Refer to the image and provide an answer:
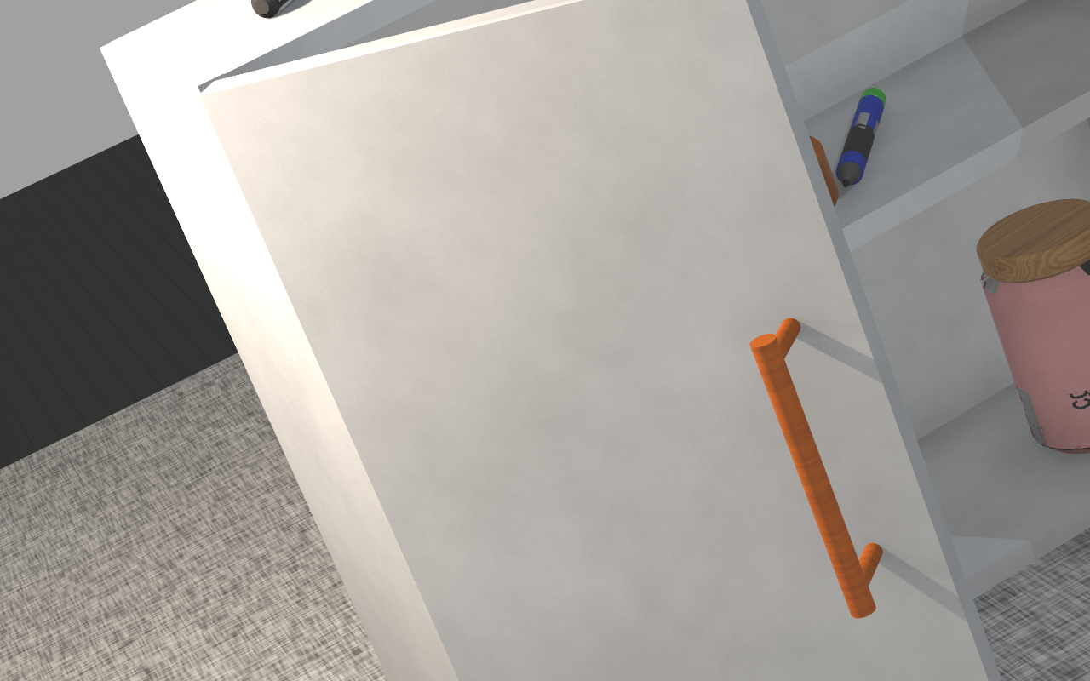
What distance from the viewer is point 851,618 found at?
1.14 metres

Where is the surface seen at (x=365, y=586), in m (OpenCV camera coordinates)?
(-0.089, 0.123, 1.337)

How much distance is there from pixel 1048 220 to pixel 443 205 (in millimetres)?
432

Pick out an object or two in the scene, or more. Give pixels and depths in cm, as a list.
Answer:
- marker [861,137]: 135.0 cm

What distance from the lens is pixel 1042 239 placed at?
1.39 meters

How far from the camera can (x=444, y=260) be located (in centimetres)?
112.3

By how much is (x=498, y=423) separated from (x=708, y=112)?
185mm

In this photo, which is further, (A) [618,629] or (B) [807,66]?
(B) [807,66]

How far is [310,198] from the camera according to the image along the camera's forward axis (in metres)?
1.13

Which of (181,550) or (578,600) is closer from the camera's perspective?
(578,600)

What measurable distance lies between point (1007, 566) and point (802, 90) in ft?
0.91

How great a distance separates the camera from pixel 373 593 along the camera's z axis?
4.358 feet

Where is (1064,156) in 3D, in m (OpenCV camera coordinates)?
(0.294, -0.104, 1.517)

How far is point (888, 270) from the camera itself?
148.3 cm

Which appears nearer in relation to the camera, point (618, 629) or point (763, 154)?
point (763, 154)

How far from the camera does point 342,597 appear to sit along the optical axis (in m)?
1.63

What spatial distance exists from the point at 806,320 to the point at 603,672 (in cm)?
21.6

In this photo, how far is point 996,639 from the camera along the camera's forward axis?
4.329ft
